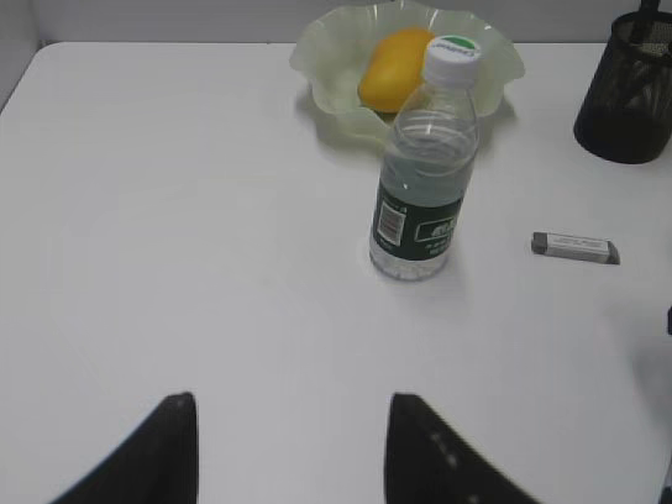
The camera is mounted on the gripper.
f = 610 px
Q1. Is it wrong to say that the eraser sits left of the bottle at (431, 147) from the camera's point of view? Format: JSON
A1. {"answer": "yes"}

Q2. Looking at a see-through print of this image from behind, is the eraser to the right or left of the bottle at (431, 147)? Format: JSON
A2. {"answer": "left"}

